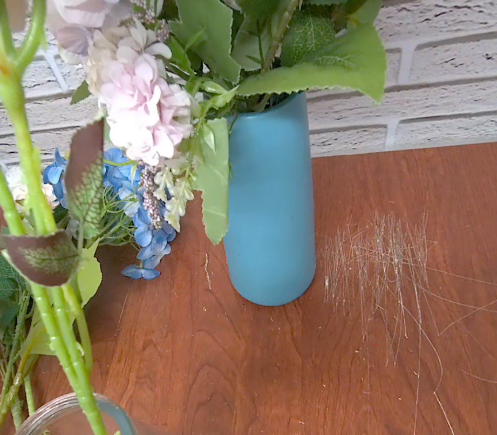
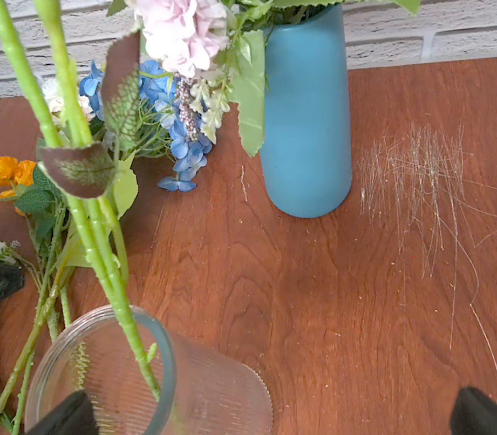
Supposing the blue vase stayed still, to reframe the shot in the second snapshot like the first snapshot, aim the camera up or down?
up
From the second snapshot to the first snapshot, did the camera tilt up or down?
up
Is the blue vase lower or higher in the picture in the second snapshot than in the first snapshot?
higher
